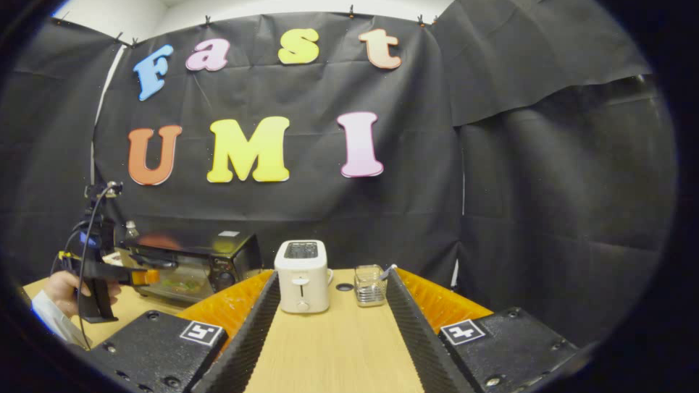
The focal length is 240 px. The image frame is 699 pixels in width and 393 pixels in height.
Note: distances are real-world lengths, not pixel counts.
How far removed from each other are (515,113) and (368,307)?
31.04 inches

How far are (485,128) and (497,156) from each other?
0.132 m

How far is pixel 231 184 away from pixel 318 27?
93.6 centimetres

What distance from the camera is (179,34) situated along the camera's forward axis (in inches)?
26.29

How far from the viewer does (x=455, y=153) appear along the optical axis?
928 millimetres

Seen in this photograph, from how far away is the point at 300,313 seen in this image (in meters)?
0.519

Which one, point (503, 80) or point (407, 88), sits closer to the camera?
point (503, 80)

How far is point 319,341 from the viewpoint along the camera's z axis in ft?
1.356

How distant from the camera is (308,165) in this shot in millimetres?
891

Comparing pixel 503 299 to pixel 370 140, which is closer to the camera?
pixel 503 299

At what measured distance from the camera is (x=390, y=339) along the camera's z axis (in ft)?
1.396

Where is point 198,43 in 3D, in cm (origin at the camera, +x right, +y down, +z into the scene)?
(-73.6, -86.9, 73.2)

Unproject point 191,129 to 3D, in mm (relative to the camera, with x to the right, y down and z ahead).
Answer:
(-675, -320, 794)

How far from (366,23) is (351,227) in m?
1.132

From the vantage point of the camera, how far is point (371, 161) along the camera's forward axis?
0.907 meters

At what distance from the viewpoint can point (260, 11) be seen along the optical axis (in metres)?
0.773

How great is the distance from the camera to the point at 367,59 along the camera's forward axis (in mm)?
876

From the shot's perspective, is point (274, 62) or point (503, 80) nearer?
point (503, 80)

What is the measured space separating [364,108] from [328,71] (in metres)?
0.258

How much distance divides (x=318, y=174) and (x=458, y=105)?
690 mm

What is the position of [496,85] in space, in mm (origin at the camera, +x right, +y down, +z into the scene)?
(527, -419, 598)
